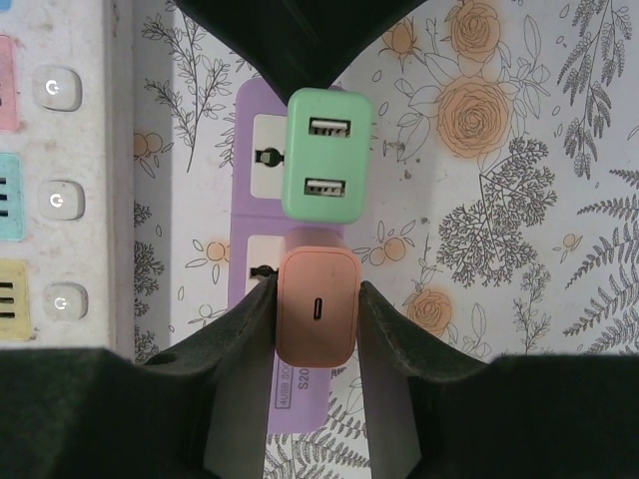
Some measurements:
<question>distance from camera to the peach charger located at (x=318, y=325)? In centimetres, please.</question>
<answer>~13.1 centimetres</answer>
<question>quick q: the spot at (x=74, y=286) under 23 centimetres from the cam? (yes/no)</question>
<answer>yes</answer>
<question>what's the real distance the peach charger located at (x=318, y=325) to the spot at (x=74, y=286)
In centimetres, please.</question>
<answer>~10.4 centimetres</answer>
